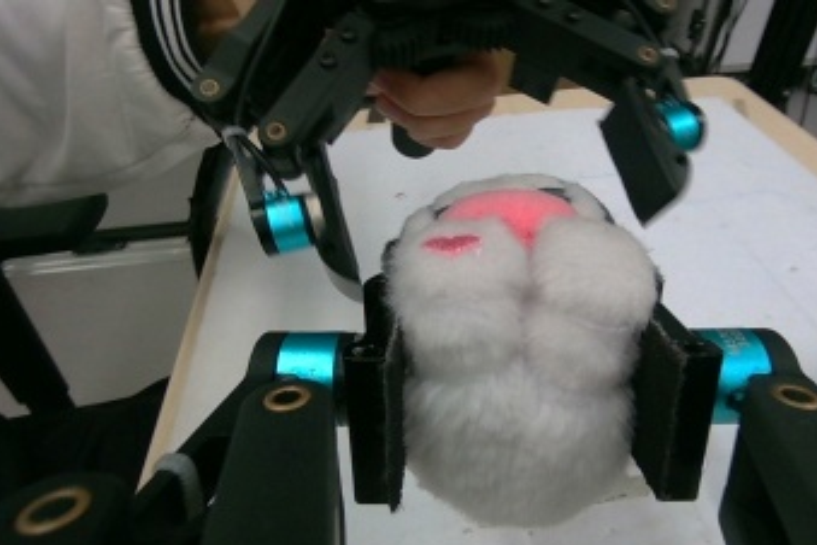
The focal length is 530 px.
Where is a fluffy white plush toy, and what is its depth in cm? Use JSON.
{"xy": [526, 295], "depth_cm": 9.0}
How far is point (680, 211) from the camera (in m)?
0.426
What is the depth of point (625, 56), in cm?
16.2
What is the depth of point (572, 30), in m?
0.163
